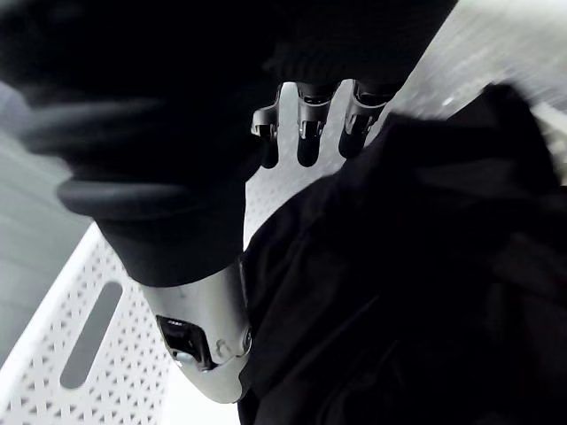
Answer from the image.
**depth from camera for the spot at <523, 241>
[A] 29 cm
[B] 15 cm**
[B]

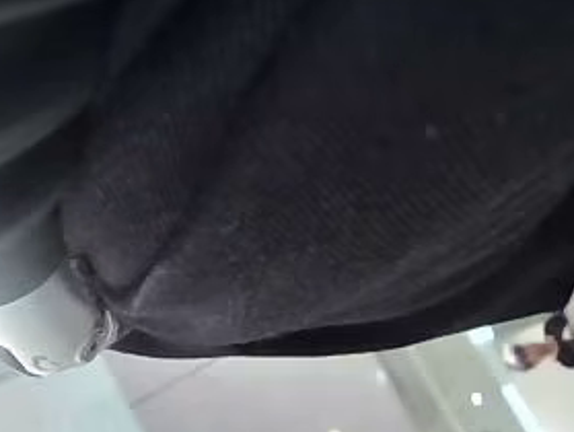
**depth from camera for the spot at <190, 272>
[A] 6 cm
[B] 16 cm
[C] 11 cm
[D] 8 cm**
[D]

